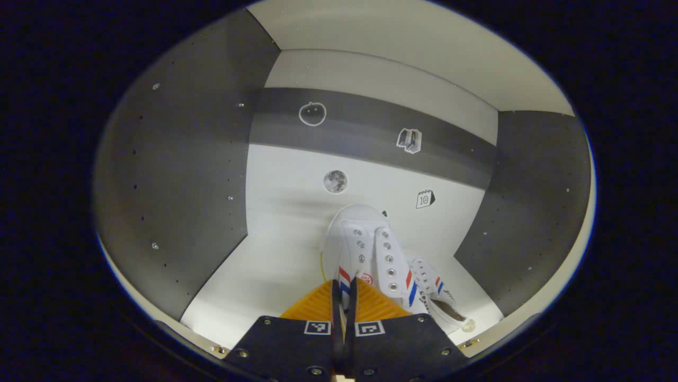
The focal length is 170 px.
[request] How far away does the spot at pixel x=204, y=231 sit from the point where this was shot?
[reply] approx. 7.4in
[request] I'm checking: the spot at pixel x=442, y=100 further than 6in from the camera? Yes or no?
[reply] yes
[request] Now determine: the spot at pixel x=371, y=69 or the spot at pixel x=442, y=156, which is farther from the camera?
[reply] the spot at pixel x=442, y=156
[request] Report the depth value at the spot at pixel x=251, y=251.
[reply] approx. 10.9in
